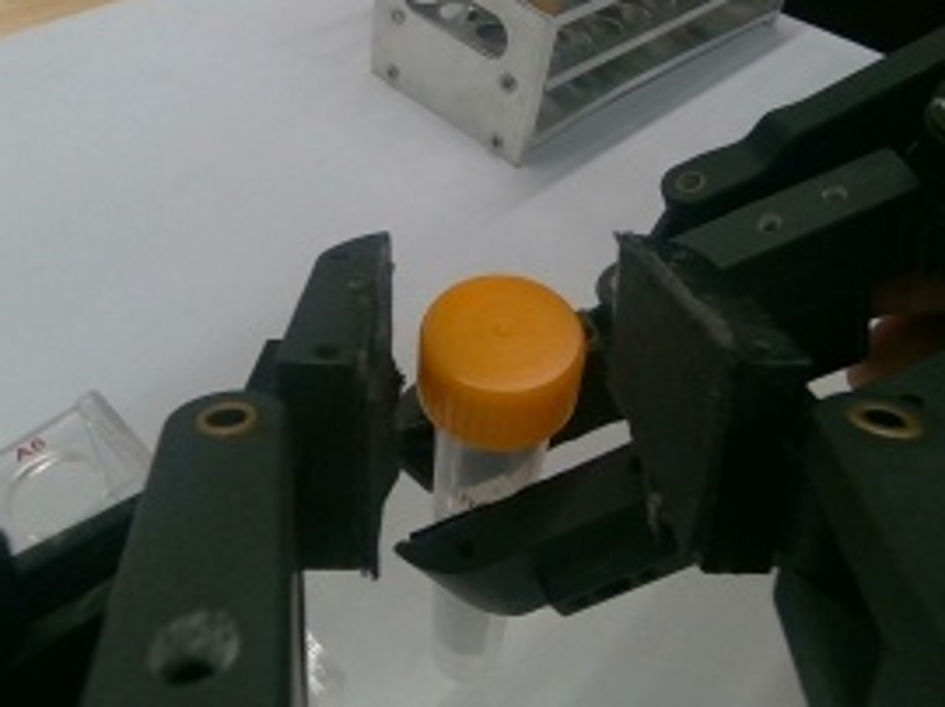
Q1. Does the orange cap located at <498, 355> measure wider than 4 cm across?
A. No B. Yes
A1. A.

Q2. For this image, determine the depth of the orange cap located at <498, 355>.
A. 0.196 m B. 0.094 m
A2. B.

